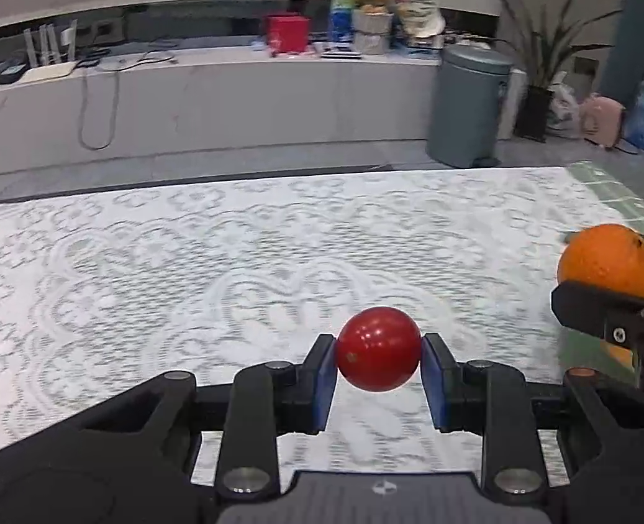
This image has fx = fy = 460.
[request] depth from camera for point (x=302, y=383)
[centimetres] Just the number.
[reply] 11.7
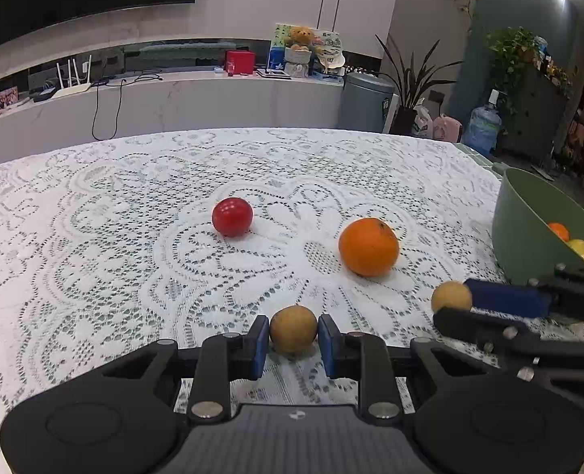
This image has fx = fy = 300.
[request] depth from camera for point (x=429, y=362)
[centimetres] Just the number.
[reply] 7.8
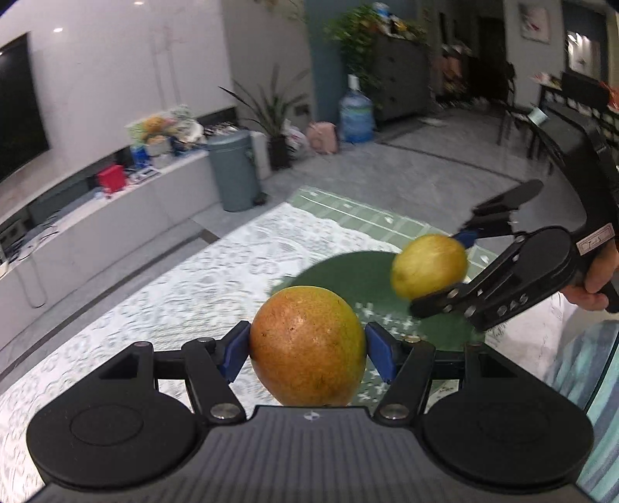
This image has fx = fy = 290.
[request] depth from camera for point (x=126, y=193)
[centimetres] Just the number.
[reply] 120.2
